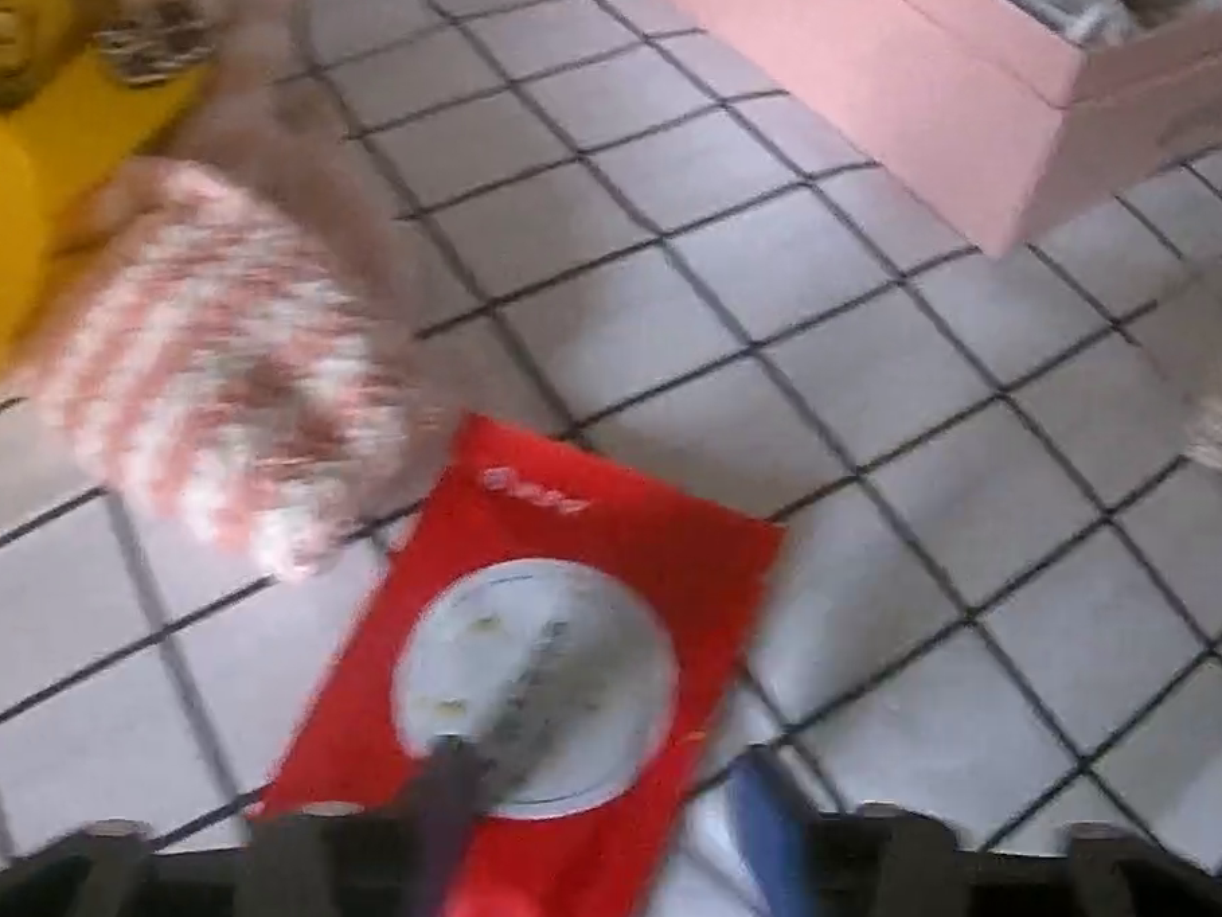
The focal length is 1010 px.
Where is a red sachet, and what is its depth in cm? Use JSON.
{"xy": [565, 604], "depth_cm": 19.6}
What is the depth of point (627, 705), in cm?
18.6
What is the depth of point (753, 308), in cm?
24.0
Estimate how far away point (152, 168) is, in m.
0.199
